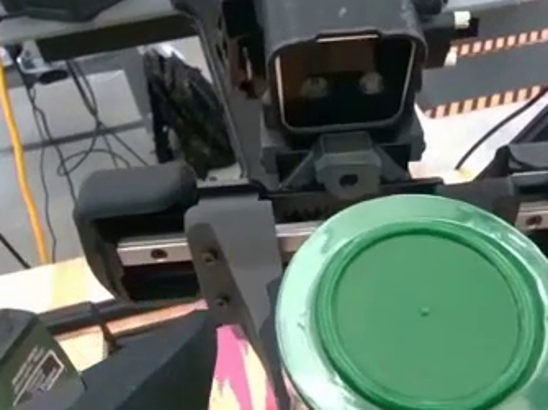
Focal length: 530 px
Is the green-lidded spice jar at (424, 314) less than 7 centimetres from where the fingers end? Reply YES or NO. YES
